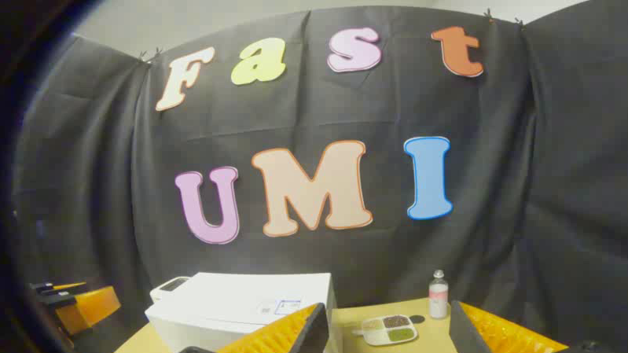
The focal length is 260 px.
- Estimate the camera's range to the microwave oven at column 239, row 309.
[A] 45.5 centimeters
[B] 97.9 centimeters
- [A] 45.5 centimeters
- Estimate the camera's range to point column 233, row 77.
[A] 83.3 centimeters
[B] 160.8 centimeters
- [A] 83.3 centimeters
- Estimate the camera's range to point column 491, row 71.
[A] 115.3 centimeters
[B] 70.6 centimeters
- [B] 70.6 centimeters
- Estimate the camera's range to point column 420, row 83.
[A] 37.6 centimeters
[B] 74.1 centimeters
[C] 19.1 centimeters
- [B] 74.1 centimeters
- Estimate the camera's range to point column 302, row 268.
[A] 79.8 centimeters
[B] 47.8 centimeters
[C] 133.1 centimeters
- [A] 79.8 centimeters
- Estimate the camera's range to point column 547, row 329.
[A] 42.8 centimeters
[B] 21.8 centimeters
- [A] 42.8 centimeters
